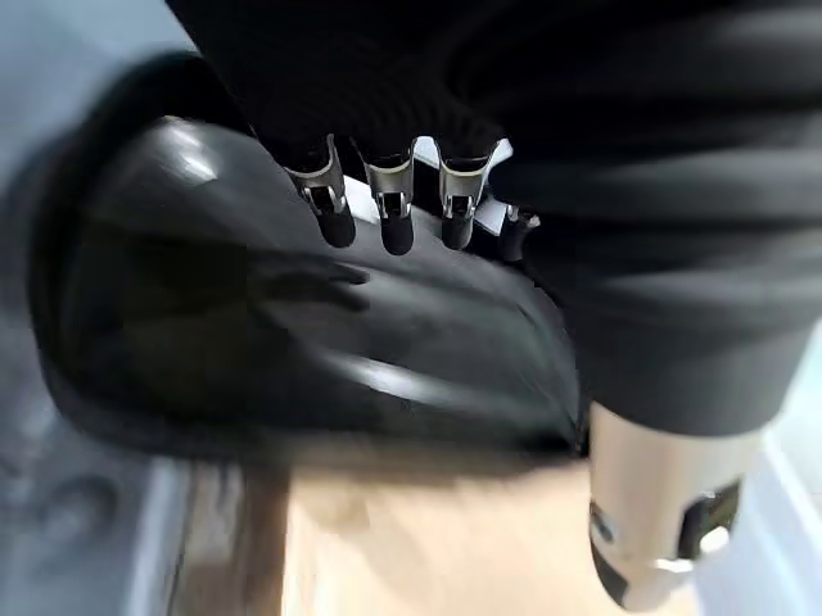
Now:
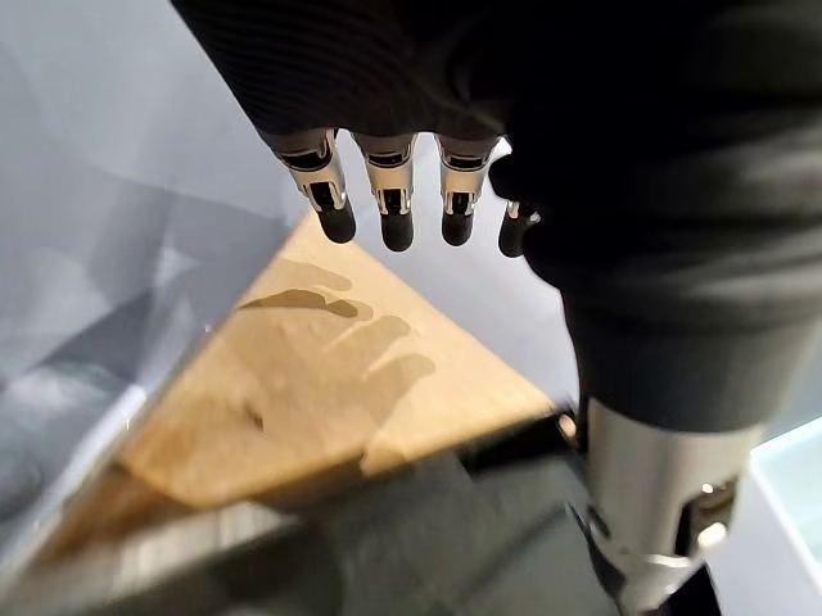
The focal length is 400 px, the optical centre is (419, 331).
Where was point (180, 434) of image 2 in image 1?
[353, 508]
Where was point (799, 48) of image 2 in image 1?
on the gripper
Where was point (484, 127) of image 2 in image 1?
on the gripper
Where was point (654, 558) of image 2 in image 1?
on the gripper
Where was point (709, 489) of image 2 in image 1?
on the gripper
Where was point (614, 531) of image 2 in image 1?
on the gripper
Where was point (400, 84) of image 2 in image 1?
on the gripper
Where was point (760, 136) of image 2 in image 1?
on the gripper
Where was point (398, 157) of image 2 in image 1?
on the gripper
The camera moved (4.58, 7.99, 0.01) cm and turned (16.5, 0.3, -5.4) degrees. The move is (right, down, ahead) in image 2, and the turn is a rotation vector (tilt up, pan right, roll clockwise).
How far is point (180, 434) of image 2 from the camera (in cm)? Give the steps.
Same point in image 1: (353, 508)
Lens distortion: small
Corrected for the turn = (353, 508) rotated by (-16.5, -0.3, 5.4) degrees = (312, 662)
Shift in y = 662 - 434 = 228 px
Pixels from centre = 662 - 331 = 331 px
Depth = (focal length * move down - pixels from centre * move ahead) / shift = (400 * 7.99 - 331 * 0.01) / 228 = (3196 - 3.31) / 228 = 3192.69 / 228 = 14.0 cm
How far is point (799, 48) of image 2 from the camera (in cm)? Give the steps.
Same point in image 1: it moves with the camera, so can't triangulate
Estimated depth ≈ 3.8 cm
